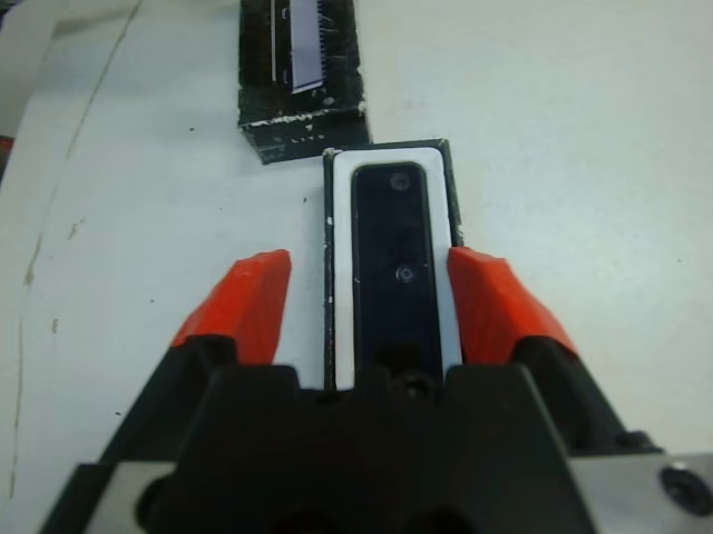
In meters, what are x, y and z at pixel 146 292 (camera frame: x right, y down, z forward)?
(-0.100, 0.002, 0.151)

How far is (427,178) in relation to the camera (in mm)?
124

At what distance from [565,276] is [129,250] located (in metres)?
0.192

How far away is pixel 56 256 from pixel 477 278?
19.7 cm

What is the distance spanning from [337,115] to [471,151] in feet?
0.198

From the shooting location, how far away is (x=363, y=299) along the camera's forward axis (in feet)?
0.385

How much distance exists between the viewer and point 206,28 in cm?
18.3

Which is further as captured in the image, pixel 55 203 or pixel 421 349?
pixel 55 203

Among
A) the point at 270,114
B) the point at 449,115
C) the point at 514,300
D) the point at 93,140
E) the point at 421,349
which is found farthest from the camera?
the point at 93,140

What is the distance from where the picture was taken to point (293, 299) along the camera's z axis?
14.1 centimetres

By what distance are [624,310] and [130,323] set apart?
0.668ft

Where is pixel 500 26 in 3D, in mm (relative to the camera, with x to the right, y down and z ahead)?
(64, -126, 159)

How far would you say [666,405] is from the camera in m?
0.115

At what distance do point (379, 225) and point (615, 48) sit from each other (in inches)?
5.59

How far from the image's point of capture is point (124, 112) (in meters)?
0.176

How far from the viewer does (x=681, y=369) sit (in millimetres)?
117

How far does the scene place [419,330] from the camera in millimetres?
112

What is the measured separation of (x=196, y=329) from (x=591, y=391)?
8.4 cm

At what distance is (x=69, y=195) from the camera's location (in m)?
0.169

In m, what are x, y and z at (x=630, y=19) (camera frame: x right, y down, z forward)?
(0.124, -0.127, 0.151)

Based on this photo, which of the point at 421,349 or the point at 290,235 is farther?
the point at 290,235

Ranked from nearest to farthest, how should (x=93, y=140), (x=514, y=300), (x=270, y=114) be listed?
(x=514, y=300), (x=270, y=114), (x=93, y=140)

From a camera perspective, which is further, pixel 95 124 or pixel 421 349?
pixel 95 124
